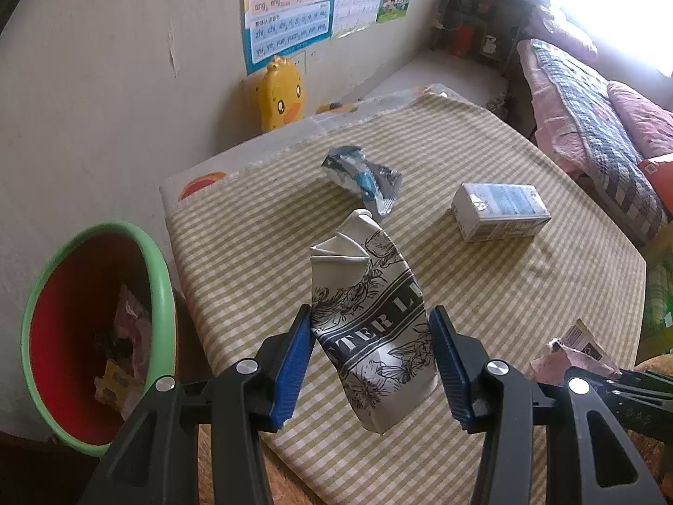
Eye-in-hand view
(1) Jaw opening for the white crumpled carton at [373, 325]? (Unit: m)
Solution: About 0.046 m across.
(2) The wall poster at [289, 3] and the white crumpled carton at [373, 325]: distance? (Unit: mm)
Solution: Around 794 mm, point to point.
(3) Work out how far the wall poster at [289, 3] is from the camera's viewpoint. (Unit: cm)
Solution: It's roughly 52.2 cm from the lens.
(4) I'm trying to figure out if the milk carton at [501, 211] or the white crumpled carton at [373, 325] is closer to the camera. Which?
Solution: Pretty sure it's the white crumpled carton.
